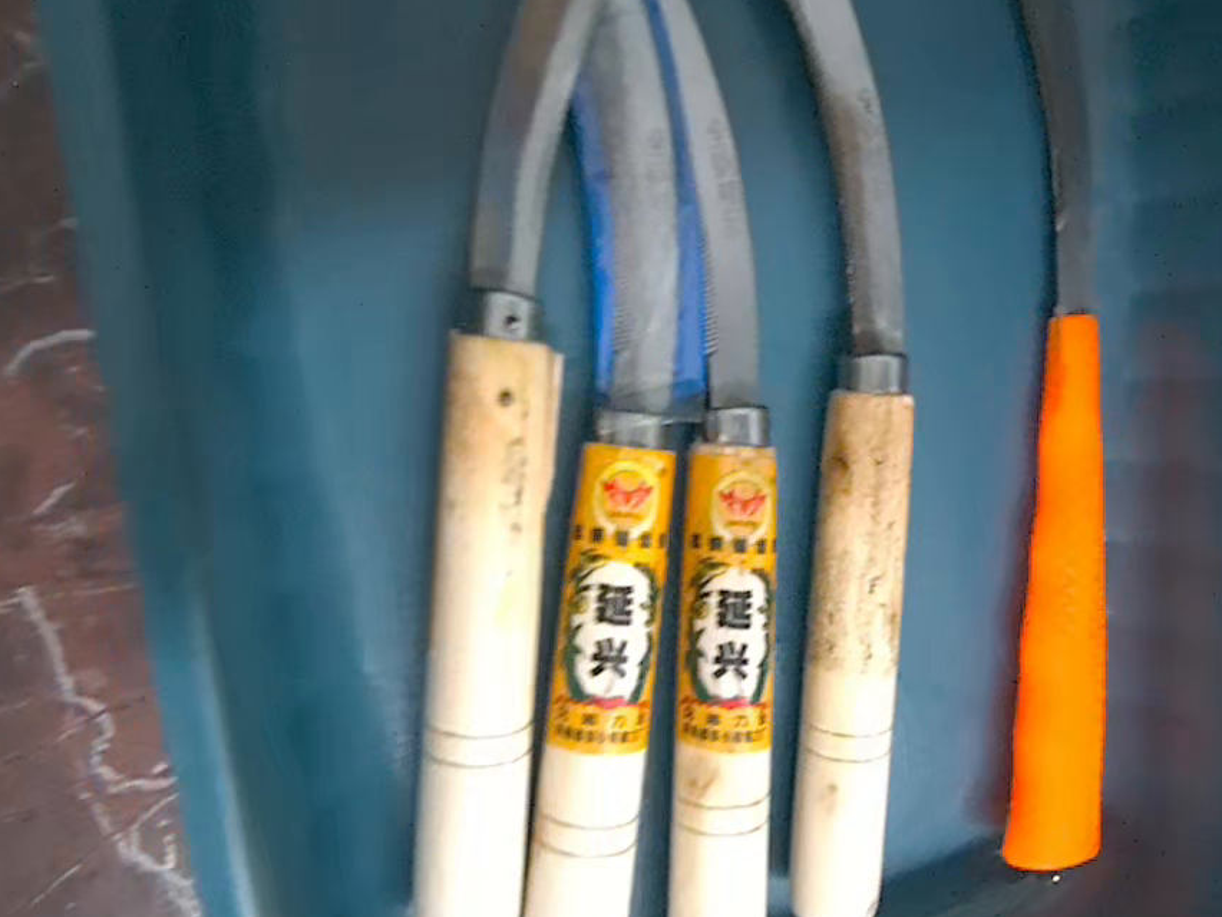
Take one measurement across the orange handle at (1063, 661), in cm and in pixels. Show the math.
Physical size: about 14.5 cm
Opposite edges: (1050, 870), (1085, 314)
Apparent size = sqrt((1085 - 1050)^2 + (870 - 314)^2) = 557 px
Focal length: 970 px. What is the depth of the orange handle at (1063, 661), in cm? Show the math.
Depth = focal length * physical size / apparent size = 970 * 14.5 / 557 = 25.3 cm
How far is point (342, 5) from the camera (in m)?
0.19
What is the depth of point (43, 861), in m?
0.20
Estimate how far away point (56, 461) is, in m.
0.19
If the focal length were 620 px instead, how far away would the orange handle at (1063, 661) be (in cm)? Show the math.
Depth = focal length * physical size / apparent size = 620 * 14.5 / 557 = 16.1 cm
